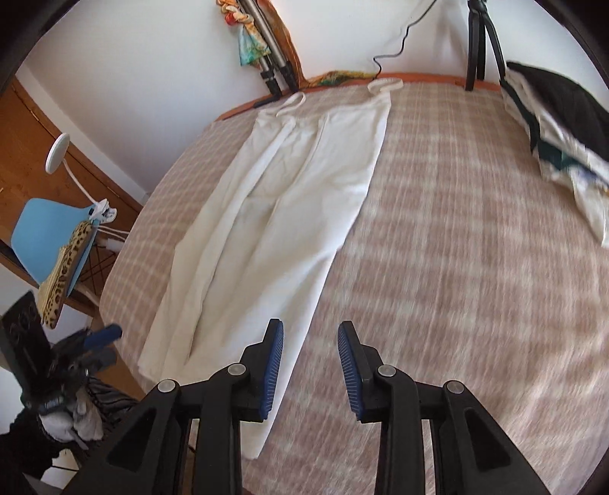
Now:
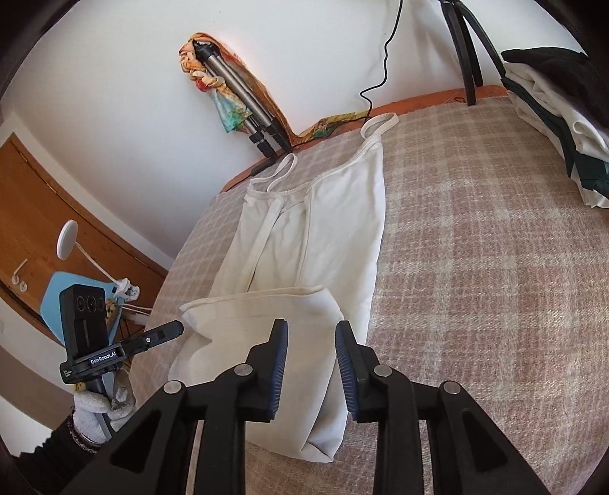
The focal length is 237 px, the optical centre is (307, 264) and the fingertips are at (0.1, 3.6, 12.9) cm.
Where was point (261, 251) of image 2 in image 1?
[270, 159]
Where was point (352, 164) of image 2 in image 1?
[363, 107]
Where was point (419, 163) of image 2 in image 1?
[415, 119]
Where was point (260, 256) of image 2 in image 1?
[270, 162]
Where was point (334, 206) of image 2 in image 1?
[342, 130]
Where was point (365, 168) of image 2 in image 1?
[373, 111]
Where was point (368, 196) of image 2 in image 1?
[371, 129]
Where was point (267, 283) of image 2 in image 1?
[278, 182]
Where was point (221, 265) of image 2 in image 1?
[223, 173]
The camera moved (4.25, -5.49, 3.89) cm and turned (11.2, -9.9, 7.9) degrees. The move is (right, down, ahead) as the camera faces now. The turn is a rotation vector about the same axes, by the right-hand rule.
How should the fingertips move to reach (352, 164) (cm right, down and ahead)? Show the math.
Same point in image 1: (363, 107)
Lens distortion: too large to triangulate
Estimated depth ≈ 23.5 cm
Right of the camera ≈ 4.8 cm
Down from the camera ≈ -10.7 cm
Offset = (right, down, depth) − fingertips = (4.8, -10.7, 23.5) − (0.1, 3.6, 12.9) = (4.7, -14.3, 10.6) cm
Between the fingers? no
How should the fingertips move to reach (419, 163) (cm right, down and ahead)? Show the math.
Same point in image 1: (415, 119)
Lens distortion: too large to triangulate
Estimated depth ≈ 20.5 cm
Right of the camera ≈ 11.3 cm
Down from the camera ≈ -10.3 cm
Offset = (right, down, depth) − fingertips = (11.3, -10.3, 20.5) − (0.1, 3.6, 12.9) = (11.2, -13.9, 7.6) cm
Between the fingers? no
